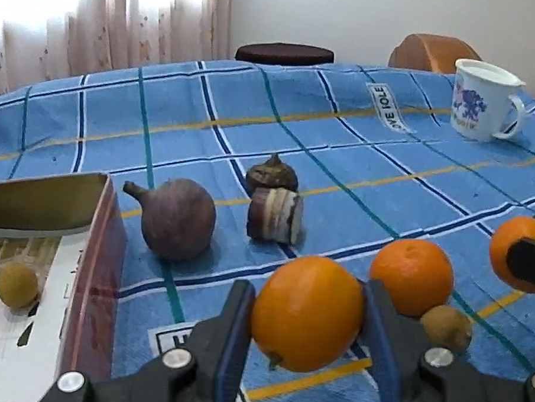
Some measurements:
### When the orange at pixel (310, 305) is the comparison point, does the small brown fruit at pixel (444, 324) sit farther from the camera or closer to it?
farther

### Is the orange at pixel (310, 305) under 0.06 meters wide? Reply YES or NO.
YES

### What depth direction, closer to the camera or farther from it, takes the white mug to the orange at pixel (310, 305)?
closer

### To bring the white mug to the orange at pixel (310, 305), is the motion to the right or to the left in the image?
left

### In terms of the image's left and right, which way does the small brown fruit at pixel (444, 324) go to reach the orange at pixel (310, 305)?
left

